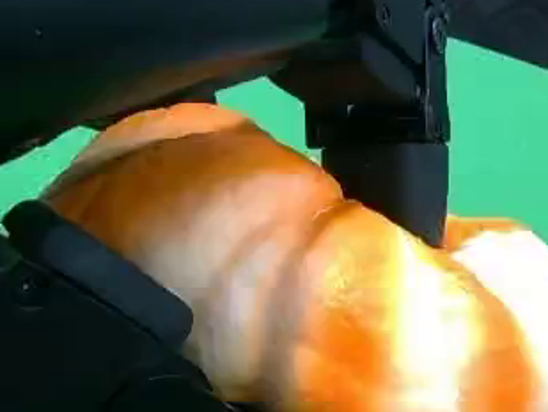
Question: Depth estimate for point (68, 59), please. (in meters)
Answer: roughly 0.066 meters

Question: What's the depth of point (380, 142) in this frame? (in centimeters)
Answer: roughly 12.9 centimeters

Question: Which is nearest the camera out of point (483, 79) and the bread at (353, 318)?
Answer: the bread at (353, 318)

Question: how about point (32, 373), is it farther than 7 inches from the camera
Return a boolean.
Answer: false

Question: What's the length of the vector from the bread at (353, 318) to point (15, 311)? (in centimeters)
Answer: roughly 4.4 centimeters

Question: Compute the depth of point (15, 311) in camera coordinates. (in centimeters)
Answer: roughly 8.1 centimeters

